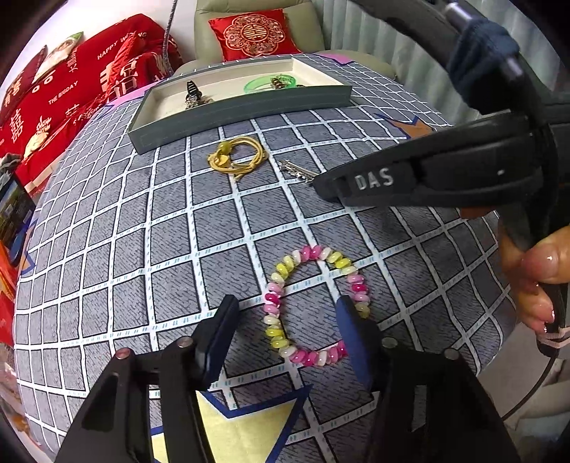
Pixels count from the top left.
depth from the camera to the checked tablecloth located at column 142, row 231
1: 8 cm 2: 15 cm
2
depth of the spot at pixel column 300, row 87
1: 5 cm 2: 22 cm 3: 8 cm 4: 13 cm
2
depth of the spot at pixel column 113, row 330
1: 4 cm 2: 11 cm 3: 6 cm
2
